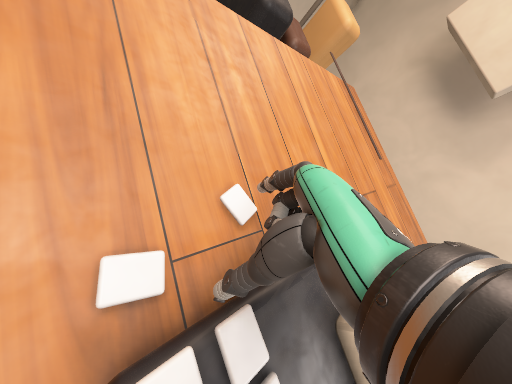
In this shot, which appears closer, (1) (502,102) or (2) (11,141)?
(2) (11,141)

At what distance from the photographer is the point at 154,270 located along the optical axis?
0.571ft

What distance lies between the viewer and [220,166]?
0.886 feet

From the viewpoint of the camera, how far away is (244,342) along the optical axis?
0.531 feet

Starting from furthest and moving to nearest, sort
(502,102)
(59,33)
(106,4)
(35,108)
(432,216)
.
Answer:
(432,216), (502,102), (106,4), (59,33), (35,108)

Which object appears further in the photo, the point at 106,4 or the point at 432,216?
the point at 432,216

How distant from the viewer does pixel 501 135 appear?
1370 mm

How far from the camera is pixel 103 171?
18.3 cm

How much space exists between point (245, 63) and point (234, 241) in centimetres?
37.6

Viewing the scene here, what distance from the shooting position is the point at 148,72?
0.251 metres

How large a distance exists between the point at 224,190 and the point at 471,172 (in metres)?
2.166

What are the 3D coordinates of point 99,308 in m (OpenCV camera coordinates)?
(-0.123, 0.091, 0.147)

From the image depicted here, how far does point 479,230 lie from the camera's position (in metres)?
1.502

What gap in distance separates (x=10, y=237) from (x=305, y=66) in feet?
2.423

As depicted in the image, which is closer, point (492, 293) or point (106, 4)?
point (492, 293)

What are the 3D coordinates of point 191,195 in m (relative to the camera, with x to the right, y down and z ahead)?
(-0.079, 0.004, 0.229)

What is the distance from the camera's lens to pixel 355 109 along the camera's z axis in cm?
80.5

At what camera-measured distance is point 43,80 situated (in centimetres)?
17.8

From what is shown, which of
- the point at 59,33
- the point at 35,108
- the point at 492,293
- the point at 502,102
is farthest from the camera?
the point at 502,102

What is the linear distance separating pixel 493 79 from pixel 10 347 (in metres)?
1.998

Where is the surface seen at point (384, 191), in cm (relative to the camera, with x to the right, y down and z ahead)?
(46.1, -0.2, 67.1)

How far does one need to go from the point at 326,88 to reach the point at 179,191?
67.3cm

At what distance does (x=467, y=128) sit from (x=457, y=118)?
10.8 centimetres
